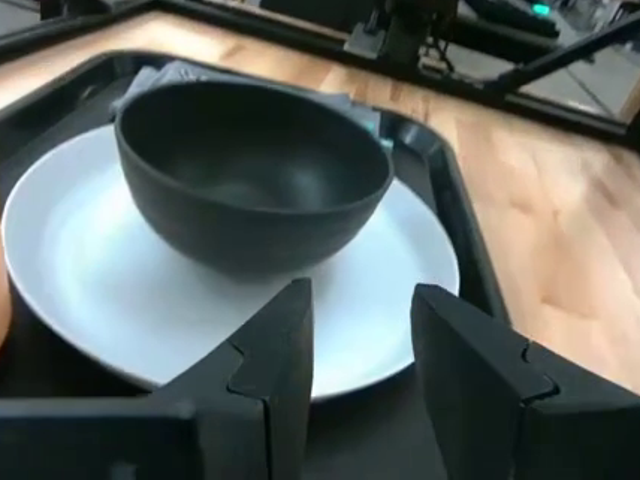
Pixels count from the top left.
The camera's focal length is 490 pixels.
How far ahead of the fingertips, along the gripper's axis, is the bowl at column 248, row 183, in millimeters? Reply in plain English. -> 185 millimetres ahead.
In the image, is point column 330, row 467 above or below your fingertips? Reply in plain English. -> Point column 330, row 467 appears below the fingertips in the image.
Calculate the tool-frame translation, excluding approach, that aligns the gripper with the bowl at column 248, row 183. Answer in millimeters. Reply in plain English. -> You'd move 53 millimetres left and 26 millimetres down.
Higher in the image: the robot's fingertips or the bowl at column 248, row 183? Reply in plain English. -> The bowl at column 248, row 183 is higher in the image.
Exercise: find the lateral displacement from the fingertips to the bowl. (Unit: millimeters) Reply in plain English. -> That's 53 millimetres left.
